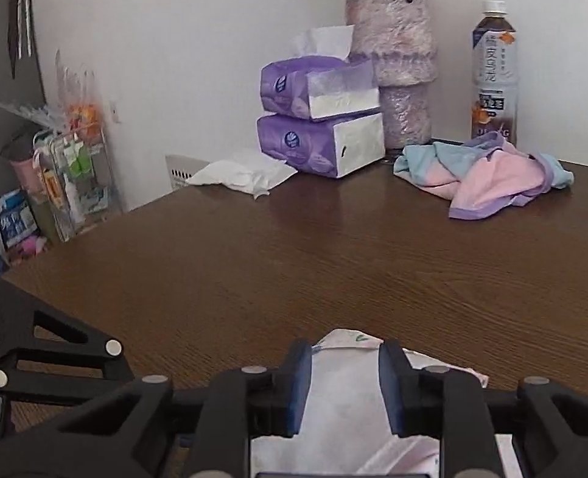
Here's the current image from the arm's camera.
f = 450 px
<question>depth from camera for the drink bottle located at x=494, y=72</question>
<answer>Approximately 50.9 cm</answer>
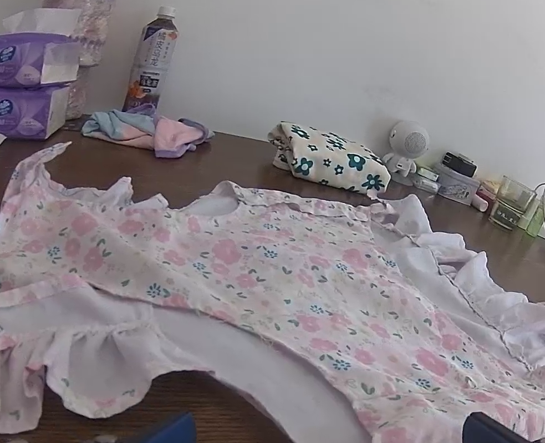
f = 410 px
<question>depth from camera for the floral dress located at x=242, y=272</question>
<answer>Approximately 30.4 cm</answer>
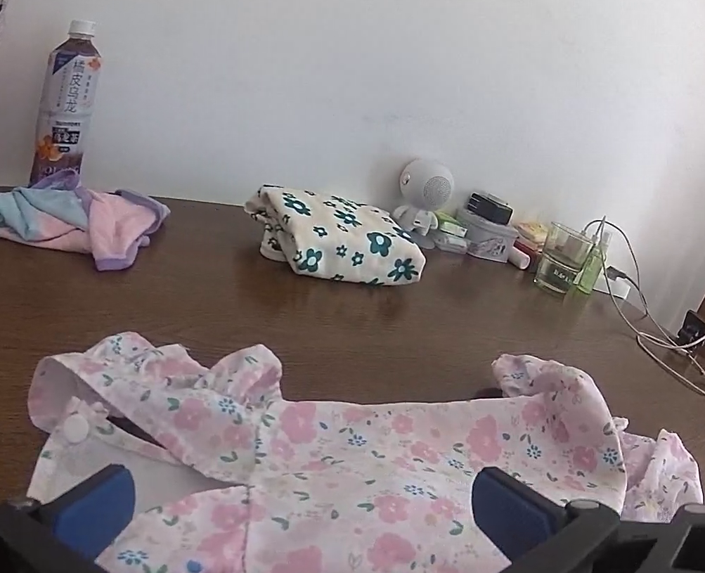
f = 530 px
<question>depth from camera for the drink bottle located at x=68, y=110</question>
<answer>Approximately 49.6 cm</answer>
